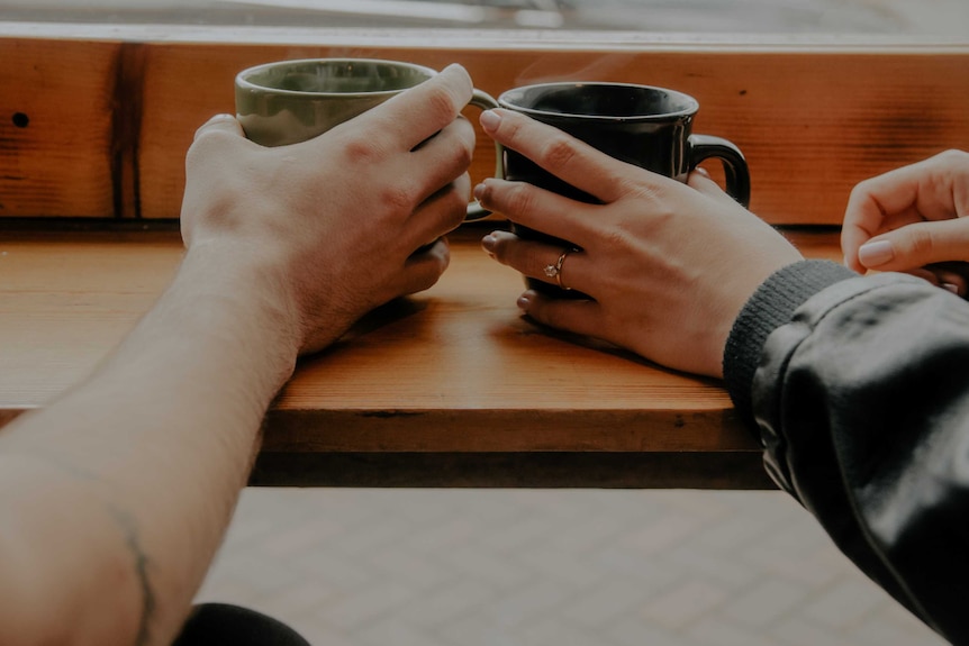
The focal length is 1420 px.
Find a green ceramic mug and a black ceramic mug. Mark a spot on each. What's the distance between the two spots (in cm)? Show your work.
Green ceramic mug: at (325, 97), depth ≈ 67.1 cm
Black ceramic mug: at (622, 138), depth ≈ 67.8 cm
Difference across the image ≈ 14.2 cm
Depth difference = 67.8 - 67.1 = 0.7 cm
Straight-line distance = sqrt(difference across the image^2 + depth difference^2) = sqrt(14.2^2 + 0.7^2) = 14.2 cm
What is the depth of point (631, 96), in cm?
73.1
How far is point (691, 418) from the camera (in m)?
0.63
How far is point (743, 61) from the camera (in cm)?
85.1
